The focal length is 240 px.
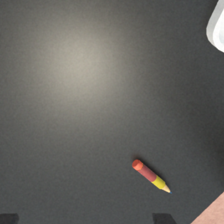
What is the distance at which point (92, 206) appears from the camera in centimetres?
44.3

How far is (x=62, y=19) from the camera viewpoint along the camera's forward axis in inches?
10.33

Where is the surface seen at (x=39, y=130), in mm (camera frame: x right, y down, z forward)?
(-103, 27, 344)

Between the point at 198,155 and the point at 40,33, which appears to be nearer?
the point at 40,33

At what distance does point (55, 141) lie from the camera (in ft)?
1.17

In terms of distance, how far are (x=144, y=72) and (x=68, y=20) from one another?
109 mm

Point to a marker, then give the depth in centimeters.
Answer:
(150, 175), 38.4 centimeters

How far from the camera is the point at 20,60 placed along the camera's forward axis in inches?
11.25

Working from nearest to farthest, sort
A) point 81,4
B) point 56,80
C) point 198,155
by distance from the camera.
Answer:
1. point 81,4
2. point 56,80
3. point 198,155

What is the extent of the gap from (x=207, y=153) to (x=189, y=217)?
0.559ft

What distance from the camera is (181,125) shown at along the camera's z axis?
348 millimetres

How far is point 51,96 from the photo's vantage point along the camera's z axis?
12.36 inches

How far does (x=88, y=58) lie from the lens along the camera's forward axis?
0.29 m

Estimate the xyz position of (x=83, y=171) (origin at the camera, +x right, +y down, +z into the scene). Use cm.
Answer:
(-4.6, 9.6, 39.2)

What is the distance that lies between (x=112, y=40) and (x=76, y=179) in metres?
0.24

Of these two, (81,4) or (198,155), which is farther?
(198,155)

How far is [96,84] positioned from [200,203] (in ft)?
1.03

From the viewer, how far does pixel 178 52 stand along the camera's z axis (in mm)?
288
